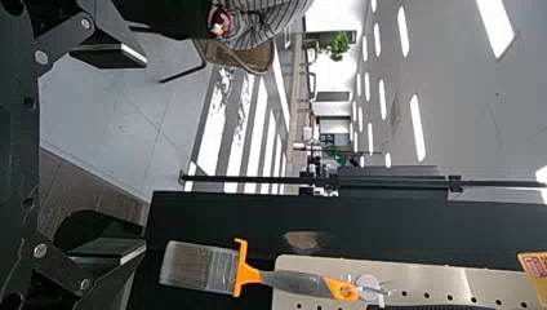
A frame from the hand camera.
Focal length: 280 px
[request] Give me the depth of the brush @ column 200, row 266. I need it in inches.
[reply] Roughly 14.8in
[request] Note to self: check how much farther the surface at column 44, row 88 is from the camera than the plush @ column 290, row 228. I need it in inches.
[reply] I can't find the plush in this picture.
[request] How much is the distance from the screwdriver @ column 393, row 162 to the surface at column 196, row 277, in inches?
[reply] I can't answer that: there isn't a screwdriver in the photo.
